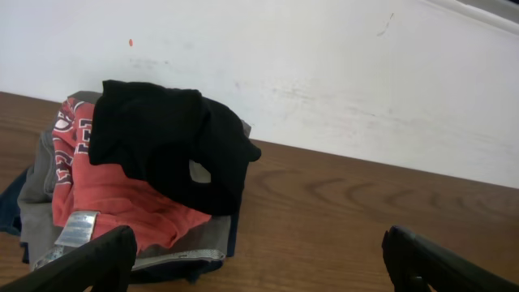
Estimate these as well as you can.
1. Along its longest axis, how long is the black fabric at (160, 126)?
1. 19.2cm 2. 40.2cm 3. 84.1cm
1. 19.2cm
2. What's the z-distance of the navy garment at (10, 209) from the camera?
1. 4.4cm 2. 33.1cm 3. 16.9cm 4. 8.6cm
2. 33.1cm
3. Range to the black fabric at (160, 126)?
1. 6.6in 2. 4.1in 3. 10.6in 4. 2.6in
3. 10.6in
